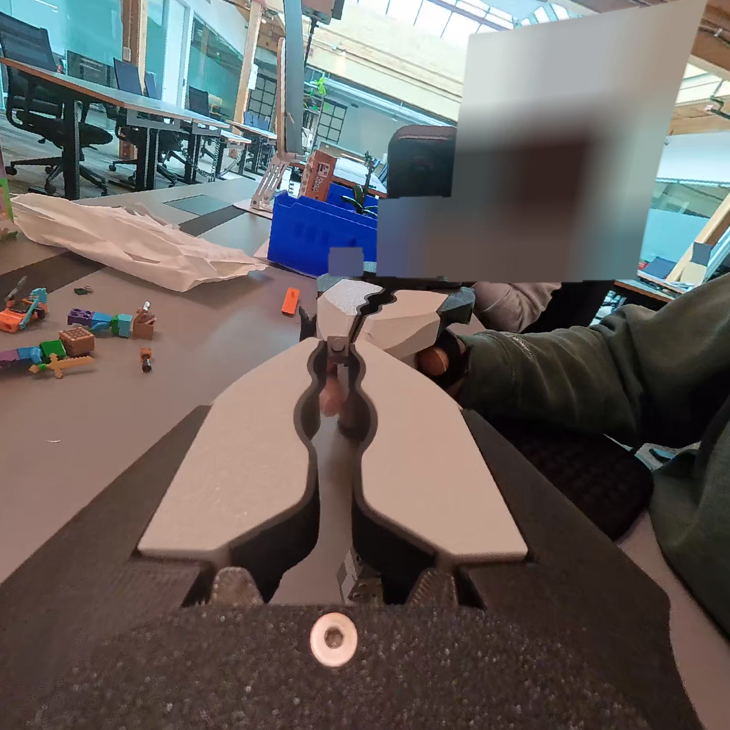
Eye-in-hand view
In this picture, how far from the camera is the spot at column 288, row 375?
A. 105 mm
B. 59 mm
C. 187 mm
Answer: A
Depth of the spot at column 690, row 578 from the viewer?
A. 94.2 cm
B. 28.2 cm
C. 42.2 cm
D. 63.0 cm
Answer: B
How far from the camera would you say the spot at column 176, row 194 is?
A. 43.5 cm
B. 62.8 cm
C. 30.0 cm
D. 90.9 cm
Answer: D
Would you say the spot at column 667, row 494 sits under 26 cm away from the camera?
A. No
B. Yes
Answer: A
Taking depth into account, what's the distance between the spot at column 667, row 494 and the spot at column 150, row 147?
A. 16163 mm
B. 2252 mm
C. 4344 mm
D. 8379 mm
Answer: C
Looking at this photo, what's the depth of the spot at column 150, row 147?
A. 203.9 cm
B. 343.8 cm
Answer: B
